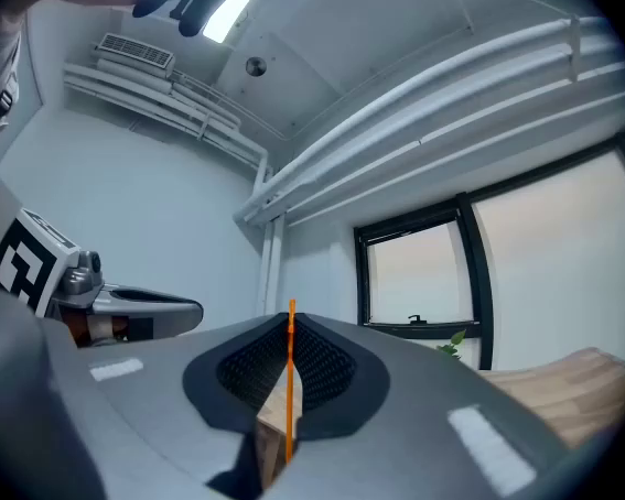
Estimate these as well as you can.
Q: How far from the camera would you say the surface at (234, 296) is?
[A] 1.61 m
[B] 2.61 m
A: [A]
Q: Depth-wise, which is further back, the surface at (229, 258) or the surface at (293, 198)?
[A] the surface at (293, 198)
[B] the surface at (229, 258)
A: [B]
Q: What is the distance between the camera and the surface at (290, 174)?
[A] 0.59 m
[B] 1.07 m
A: [B]
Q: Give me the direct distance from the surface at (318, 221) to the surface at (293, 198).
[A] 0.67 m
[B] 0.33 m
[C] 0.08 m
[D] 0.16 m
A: [B]
